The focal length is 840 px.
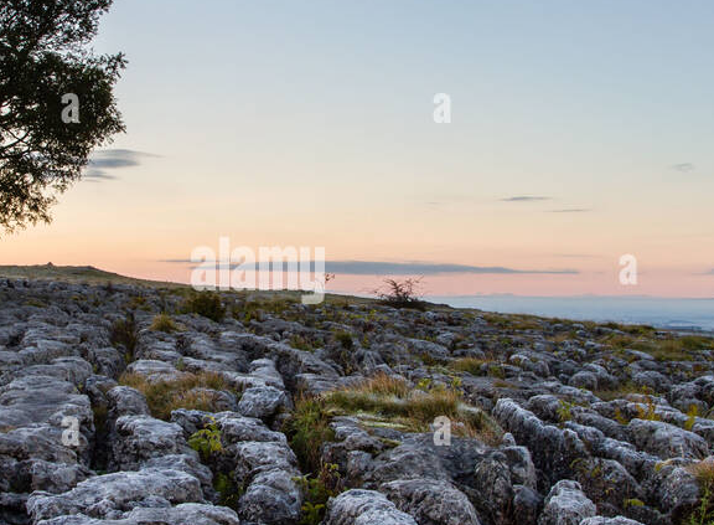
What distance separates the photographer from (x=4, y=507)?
9522 mm

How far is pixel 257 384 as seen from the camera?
1624 centimetres

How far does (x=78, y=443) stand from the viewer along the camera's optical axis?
12.0 m

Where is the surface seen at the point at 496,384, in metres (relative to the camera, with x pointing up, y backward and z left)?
(-2.86, -19.70, -3.17)

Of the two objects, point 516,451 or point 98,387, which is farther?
point 98,387

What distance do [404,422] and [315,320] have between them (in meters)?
19.3

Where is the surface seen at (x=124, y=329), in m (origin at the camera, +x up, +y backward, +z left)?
(-2.11, -25.41, 7.28)

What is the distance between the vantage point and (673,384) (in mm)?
23176

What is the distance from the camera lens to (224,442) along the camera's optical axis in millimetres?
12554

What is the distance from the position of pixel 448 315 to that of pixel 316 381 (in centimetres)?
2642

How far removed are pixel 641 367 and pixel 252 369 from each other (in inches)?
484

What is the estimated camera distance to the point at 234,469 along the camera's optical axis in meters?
11.7

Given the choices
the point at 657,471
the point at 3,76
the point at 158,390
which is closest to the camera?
the point at 657,471

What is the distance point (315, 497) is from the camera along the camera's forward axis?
11082 millimetres

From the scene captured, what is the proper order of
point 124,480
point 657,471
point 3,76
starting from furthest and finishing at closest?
point 3,76 > point 657,471 > point 124,480

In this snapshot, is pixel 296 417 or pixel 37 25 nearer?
pixel 296 417

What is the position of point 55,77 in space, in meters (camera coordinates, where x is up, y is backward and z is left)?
(7.46, -33.39, 12.27)

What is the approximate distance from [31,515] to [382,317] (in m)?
28.8

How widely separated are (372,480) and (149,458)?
319 centimetres

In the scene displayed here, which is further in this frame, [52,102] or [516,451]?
[52,102]

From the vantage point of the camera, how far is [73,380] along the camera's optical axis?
16.1 metres

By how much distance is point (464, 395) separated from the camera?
1796 centimetres

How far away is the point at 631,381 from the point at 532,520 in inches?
518
